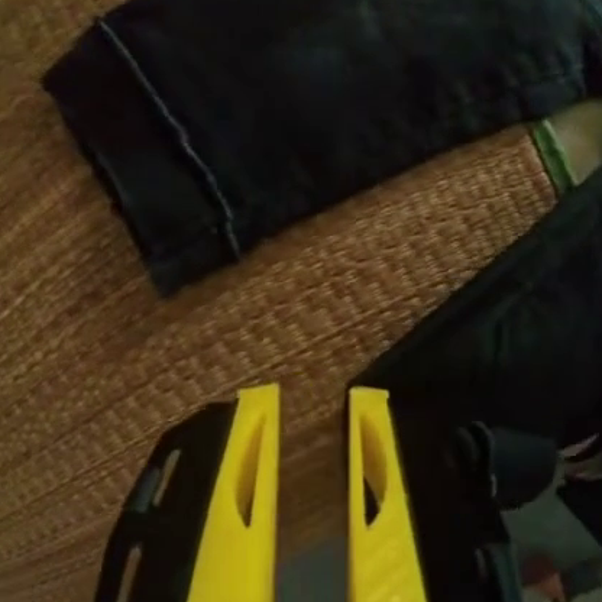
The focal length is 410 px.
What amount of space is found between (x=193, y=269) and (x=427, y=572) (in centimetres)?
17.4

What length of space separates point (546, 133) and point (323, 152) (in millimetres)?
132

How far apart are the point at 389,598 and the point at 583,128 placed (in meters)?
0.288

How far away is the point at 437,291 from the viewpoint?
0.213 metres

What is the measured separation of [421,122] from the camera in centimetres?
19.6

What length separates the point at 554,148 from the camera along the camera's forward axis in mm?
206

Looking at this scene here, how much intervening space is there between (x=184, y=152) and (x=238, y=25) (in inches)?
2.92

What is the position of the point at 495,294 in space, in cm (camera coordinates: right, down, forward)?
(10.3, -0.7, 20.4)

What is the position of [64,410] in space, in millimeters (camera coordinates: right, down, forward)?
(-149, 62, 225)

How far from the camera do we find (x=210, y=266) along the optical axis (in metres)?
0.204

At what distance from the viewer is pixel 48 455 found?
22.9cm

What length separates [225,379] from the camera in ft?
0.721

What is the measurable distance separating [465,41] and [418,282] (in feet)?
0.446

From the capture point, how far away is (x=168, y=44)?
18.7cm

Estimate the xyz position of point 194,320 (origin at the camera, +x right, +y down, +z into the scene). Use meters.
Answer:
(-0.057, 0.009, 0.217)

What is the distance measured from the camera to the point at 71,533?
0.772 ft

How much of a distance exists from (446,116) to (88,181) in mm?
192

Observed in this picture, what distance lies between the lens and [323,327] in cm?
21.6
